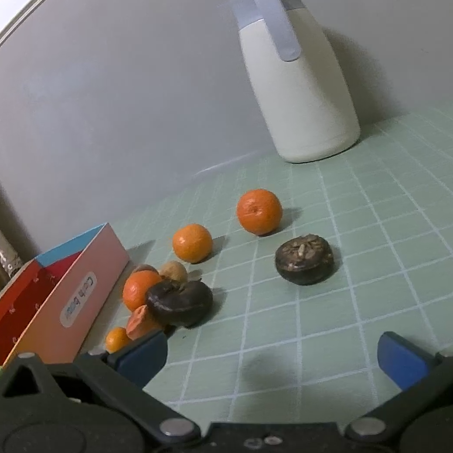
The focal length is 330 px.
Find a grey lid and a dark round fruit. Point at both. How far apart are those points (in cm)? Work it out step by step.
Grey lid: pixel (247, 10), depth ≈ 32.8 cm
Dark round fruit: pixel (304, 258), depth ≈ 21.7 cm
Offset in the image plane ≈ 32.4 cm
Depth offset = 32.8 − 21.7 = 11.1 cm
Total distance = √(offset in the image plane² + depth offset²) = √(32.4² + 11.1²) = 34.2 cm
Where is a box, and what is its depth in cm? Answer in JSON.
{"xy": [77, 292], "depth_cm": 28.2}
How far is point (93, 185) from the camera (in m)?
0.609
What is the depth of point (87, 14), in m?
0.408
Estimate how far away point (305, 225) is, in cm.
29.6
